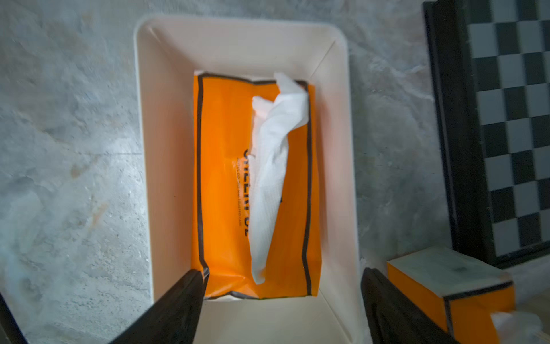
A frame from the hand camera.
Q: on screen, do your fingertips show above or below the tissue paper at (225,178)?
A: The fingertips appear below the tissue paper at (225,178) in the frame.
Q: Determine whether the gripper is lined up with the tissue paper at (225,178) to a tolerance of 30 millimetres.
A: no
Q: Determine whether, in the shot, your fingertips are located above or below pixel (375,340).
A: In the shot, the fingertips are above pixel (375,340).
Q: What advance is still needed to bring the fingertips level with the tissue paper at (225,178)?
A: I'd say 2.7 inches.
